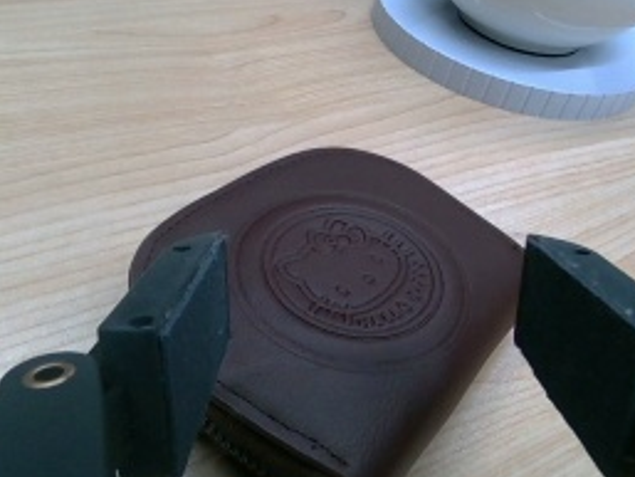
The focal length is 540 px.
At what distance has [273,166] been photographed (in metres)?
0.169

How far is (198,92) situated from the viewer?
241mm

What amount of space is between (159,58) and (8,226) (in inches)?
4.65

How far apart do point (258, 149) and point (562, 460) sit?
153mm

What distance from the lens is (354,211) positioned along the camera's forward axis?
6.33 inches

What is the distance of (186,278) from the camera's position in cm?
8.3

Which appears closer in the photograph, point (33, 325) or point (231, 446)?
point (231, 446)

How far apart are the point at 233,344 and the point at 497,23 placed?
0.235m

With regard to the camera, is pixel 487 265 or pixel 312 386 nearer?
pixel 312 386

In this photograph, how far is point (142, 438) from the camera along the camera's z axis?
0.073 metres

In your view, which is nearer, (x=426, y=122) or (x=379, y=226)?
(x=379, y=226)

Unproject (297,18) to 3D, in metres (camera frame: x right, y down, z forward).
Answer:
(-0.011, -0.126, 0.306)

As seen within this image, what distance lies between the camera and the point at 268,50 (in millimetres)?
276

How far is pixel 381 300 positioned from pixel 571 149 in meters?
0.168

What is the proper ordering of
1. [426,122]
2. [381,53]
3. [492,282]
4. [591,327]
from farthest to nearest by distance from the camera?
[381,53] → [426,122] → [492,282] → [591,327]

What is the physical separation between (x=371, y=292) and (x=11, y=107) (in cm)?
17.0

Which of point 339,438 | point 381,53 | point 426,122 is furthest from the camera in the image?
point 381,53

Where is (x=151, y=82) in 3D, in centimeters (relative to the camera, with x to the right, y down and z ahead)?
(-7.4, -7.0, 24.1)

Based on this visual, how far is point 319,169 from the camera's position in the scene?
6.80 inches

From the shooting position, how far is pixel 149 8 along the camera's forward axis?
28.7 cm

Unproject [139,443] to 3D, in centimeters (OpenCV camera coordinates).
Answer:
(-2.4, 2.8, 7.3)

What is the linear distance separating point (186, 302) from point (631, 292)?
0.065 meters

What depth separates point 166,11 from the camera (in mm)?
288
